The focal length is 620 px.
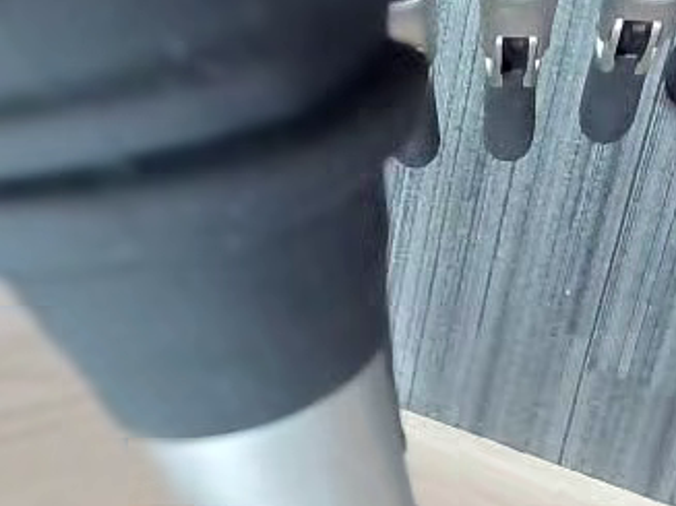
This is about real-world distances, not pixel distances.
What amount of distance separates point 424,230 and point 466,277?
65 millimetres

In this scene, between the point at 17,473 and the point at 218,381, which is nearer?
the point at 218,381

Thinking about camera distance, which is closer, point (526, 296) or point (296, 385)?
point (296, 385)

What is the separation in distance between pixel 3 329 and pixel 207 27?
31.6cm

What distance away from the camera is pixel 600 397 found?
1.882 ft

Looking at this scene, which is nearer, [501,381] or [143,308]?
[143,308]

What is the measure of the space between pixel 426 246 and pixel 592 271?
170 mm

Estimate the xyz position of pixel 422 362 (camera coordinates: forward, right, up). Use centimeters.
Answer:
(66.7, 9.1, -11.9)

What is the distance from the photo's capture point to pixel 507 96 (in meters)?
0.159

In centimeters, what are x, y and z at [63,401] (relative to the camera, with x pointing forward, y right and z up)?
(34.8, -14.1, -7.8)

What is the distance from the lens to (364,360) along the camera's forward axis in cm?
6.0

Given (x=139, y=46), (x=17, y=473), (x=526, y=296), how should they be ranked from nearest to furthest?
(x=139, y=46)
(x=17, y=473)
(x=526, y=296)

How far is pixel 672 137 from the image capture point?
51.6 centimetres

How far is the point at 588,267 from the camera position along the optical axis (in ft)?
1.855

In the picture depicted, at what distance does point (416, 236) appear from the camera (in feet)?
2.128

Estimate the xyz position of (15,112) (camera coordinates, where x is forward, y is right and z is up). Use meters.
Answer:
(0.048, -0.022, 0.009)

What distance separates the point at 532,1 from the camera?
0.412ft

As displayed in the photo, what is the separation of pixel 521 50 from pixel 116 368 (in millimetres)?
122

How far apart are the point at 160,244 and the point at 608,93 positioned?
0.439 ft

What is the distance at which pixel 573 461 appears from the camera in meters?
0.596

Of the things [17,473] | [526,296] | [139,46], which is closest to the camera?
[139,46]

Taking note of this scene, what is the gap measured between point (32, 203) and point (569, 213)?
22.52 inches

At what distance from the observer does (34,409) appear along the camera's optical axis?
1.096 feet
